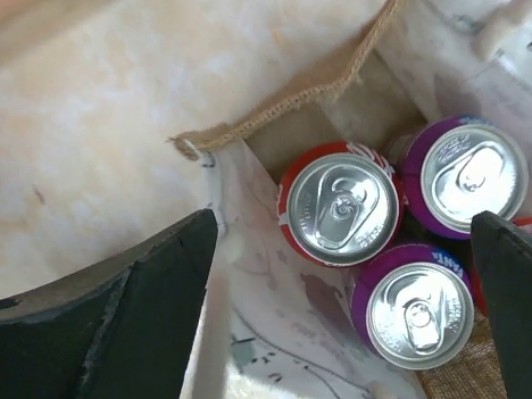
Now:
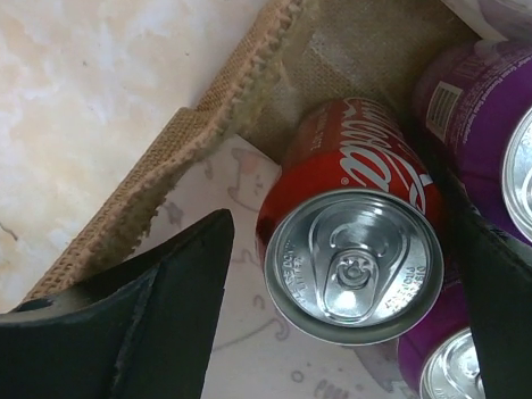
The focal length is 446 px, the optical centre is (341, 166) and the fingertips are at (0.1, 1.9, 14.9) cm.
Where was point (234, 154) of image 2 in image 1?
[251, 162]
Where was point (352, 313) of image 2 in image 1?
[335, 239]
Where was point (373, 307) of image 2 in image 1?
[348, 238]
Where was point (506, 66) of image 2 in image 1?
[434, 123]
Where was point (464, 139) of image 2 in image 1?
[405, 156]
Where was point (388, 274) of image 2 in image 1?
[363, 216]
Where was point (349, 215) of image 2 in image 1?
[347, 172]
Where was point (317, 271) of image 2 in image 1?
[320, 204]
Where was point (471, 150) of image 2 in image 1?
[408, 162]
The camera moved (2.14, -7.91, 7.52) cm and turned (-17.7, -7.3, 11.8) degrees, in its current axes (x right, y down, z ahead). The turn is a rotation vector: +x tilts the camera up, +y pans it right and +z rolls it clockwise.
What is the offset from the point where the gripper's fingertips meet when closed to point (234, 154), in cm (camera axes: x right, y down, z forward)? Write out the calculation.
Match in image 1: (251, 162)
Lens distortion: small
Without the rotation = (251, 162) rotated by (17.7, 7.3, -11.8) degrees = (293, 35)
Disparity in y = 35 - 154 = -119 px
Pixels from centre = 35 - 166 = -131 px
Depth = (focal length * move down - pixels from centre * move ahead) / disparity = (446 * (-7.91) - (-131) * 7.52) / (-119) = (-3527.86 - (-985.12)) / (-119) = -2542.74 / (-119) = 21.4 cm
Right of the camera = (x - centre x) * depth / focal length = (234 - 341) * 21.4 / 446 = -5.1 cm
Down from the camera = (y - centre y) * depth / focal length = (154 - 166) * 21.4 / 446 = -0.6 cm
Offset = (right, down, depth) - fingertips = (-5.1, -0.6, 21.4) - (0.1, 1.9, 14.9) = (-5.2, -2.5, 6.5) cm
Between the fingers? no
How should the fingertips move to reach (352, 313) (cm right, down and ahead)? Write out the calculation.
Match in image 1: (335, 239)
Lens distortion: small
Without the rotation = (335, 239) rotated by (17.7, 7.3, -11.8) degrees = (393, 95)
Disparity in y = 95 - 313 = -218 px
Pixels from centre = 95 - 166 = -71 px
Depth = (focal length * move down - pixels from centre * move ahead) / disparity = (446 * (-7.91) - (-71) * 7.52) / (-218) = (-3527.86 - (-533.92)) / (-218) = -2993.94 / (-218) = 13.7 cm
Right of the camera = (x - centre x) * depth / focal length = (352 - 341) * 13.7 / 446 = 0.3 cm
Down from the camera = (y - centre y) * depth / focal length = (313 - 166) * 13.7 / 446 = 4.5 cm
Offset = (right, down, depth) - fingertips = (0.3, 4.5, 13.7) - (0.1, 1.9, 14.9) = (0.2, 2.6, -1.2) cm
Between the fingers? maybe
